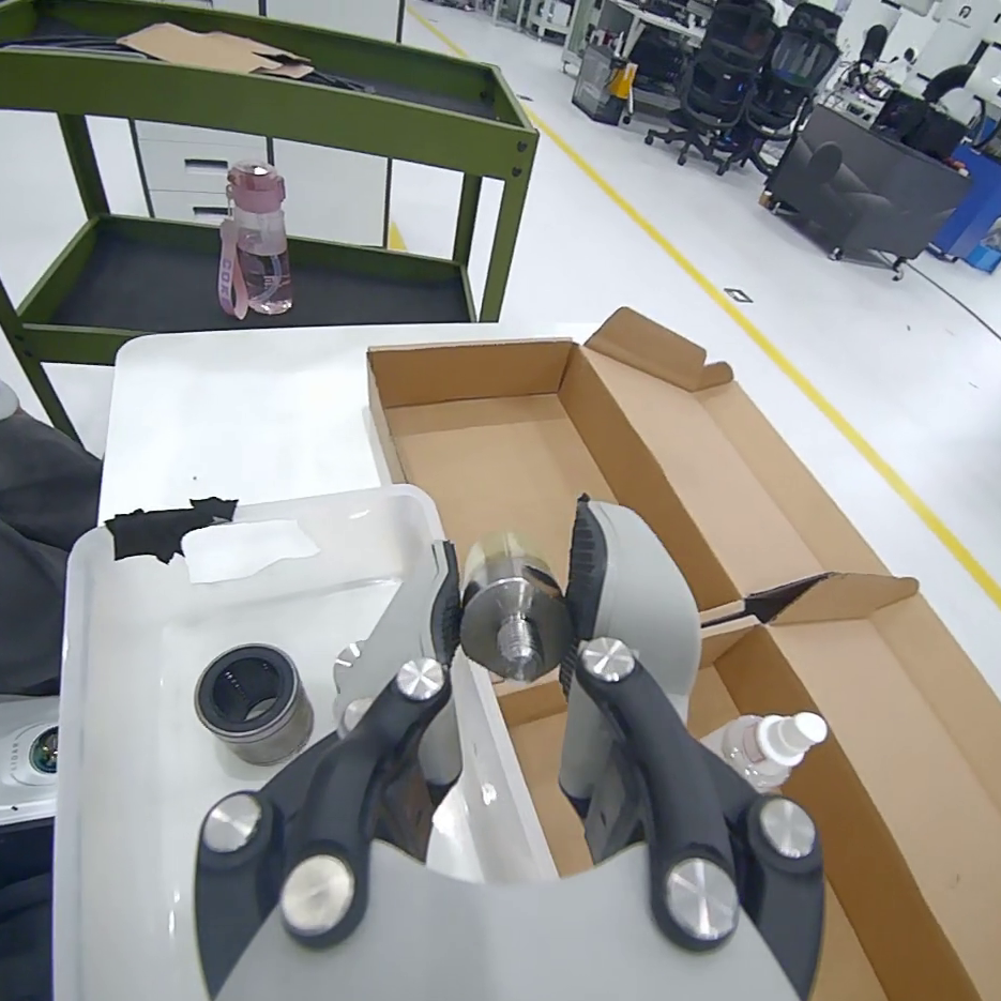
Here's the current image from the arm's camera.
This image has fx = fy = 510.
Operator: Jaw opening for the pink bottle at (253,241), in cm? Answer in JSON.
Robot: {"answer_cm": 9}
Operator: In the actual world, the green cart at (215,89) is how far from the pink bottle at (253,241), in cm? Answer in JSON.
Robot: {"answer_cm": 28}
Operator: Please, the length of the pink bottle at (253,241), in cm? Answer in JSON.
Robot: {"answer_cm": 21}
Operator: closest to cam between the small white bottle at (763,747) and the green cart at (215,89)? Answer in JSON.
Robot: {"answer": "small white bottle"}
